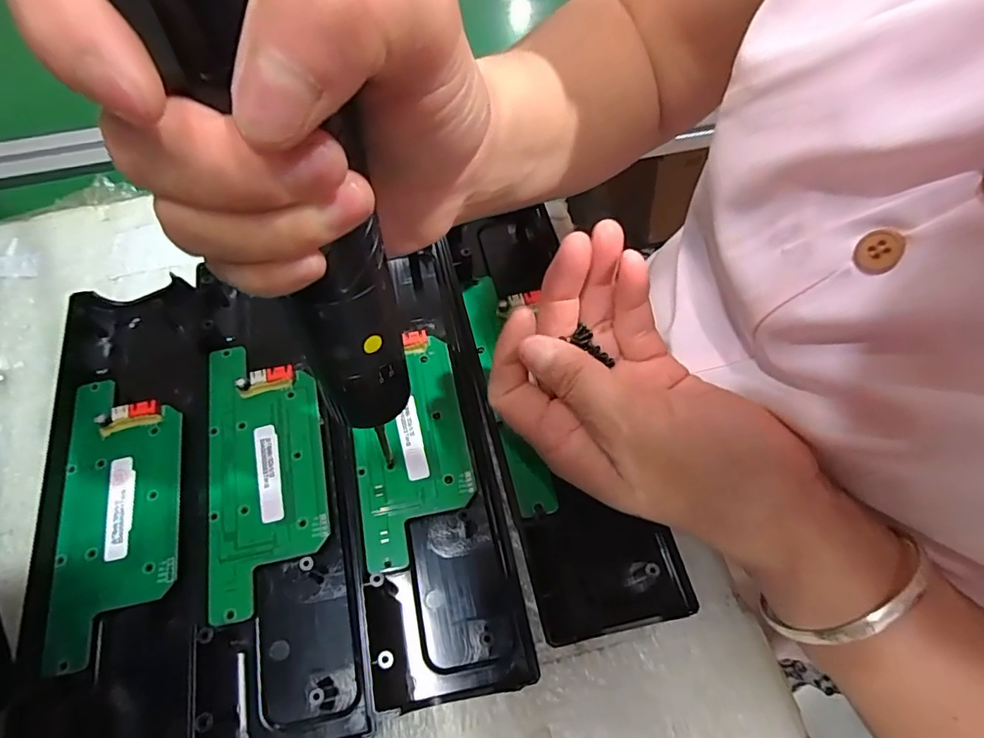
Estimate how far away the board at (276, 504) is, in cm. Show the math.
Edge pixels: (243, 348), (243, 621)
Physical size ≈ 13.0 cm
Apparent size = 621 − 348 = 273 px
Focal length ≈ 510 px
Distance = focal length × physical size ÷ apparent size = 510 × 13.0 ÷ 273 = 24.3 cm
